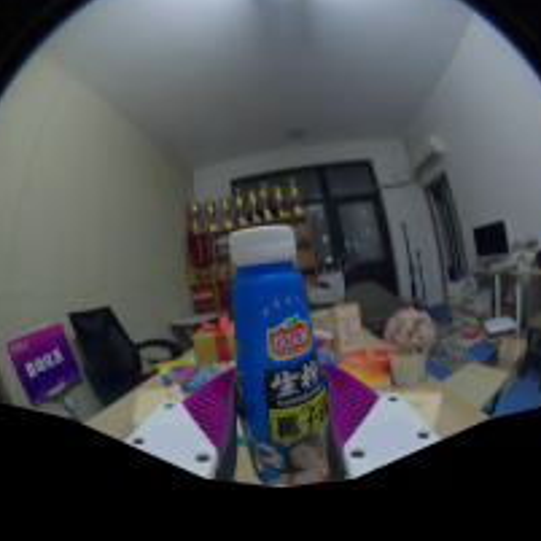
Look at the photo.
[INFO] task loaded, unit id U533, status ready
Work out how far the spot at (305, 235) is from the camera's viewpoint.
approximately 3.19 m
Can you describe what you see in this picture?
A gripper with purple ribbed fingers holds a blue bottle with a white cap above a cluttered desk, in a room with a row of golden trophies, a black chair and a computer monitor.
Tell which is farther away: pixel (195, 211) or pixel (222, 133).
pixel (195, 211)
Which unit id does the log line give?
The unit id in the log is U533.
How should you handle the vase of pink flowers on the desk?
Gently, gripping the vase and keeping it upright
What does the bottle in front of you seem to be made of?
Plastic
The spot at (410, 367) closer than 0.6 m to the lens?
yes
